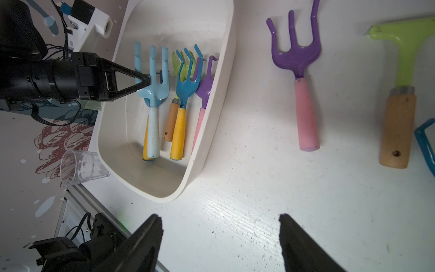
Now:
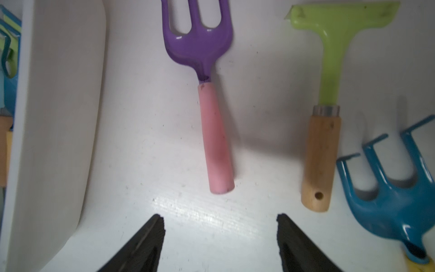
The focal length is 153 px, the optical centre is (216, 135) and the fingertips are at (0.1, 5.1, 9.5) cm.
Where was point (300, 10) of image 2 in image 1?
[378, 28]
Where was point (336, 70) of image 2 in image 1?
[410, 63]
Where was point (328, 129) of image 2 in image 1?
[404, 103]
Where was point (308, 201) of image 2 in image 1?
[386, 159]
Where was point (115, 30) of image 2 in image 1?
[239, 53]
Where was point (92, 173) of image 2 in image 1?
[214, 138]
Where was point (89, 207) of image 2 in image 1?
[209, 159]
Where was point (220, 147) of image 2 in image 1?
[310, 118]
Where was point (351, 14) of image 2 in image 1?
[422, 25]
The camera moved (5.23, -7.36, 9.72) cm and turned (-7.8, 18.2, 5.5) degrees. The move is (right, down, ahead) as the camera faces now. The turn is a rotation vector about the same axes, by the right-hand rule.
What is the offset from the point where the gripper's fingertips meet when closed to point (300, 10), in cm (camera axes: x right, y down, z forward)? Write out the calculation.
Same point in image 1: (378, 28)
Lens distortion: small
With the camera's turn undone = (378, 28) rotated by (7.8, -18.2, -5.5) degrees = (300, 12)
Shift in y = 12 − 10 = 2 px, too small to triangulate
Depth by eye ≈ 11.8 cm
Right of the camera ≈ 6.5 cm
Down from the camera ≈ -9.0 cm
From the fingertips = (right, down, depth) − fingertips = (6.5, -9.0, 11.8) − (0.1, 5.1, 9.5) = (6.4, -14.1, 2.3) cm
Is that point where the fingertips would close? no
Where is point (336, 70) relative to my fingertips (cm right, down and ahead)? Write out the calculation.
Same point in image 1: (410, 63)
Lens distortion: small, but non-square pixels can throw off triangulation
Depth by eye ≈ 12.4 cm
Right of the camera ≈ 9.7 cm
Down from the camera ≈ -4.9 cm
From the fingertips = (right, down, depth) − fingertips = (9.7, -4.9, 12.4) − (0.1, 5.1, 9.5) = (9.6, -10.0, 2.9) cm
Is that point where the fingertips would close? no
